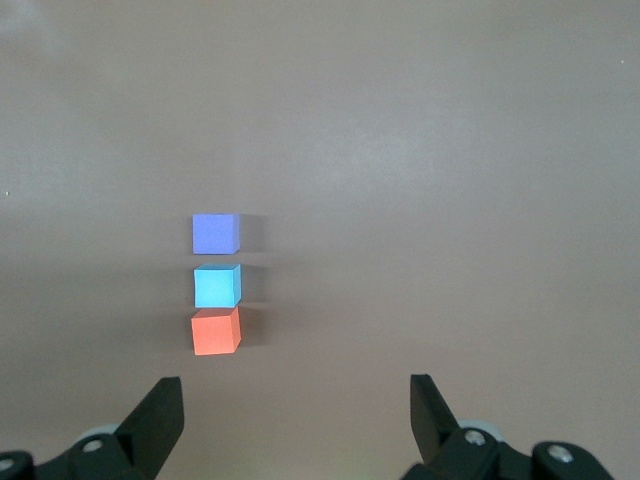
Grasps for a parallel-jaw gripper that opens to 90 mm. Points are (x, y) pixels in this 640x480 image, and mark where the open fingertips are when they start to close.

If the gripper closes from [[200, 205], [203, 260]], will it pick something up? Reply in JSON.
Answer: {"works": true}

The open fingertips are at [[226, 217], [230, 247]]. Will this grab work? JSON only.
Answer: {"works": false, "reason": "too_narrow"}

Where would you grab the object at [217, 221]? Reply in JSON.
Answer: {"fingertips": [[203, 208], [229, 257]]}

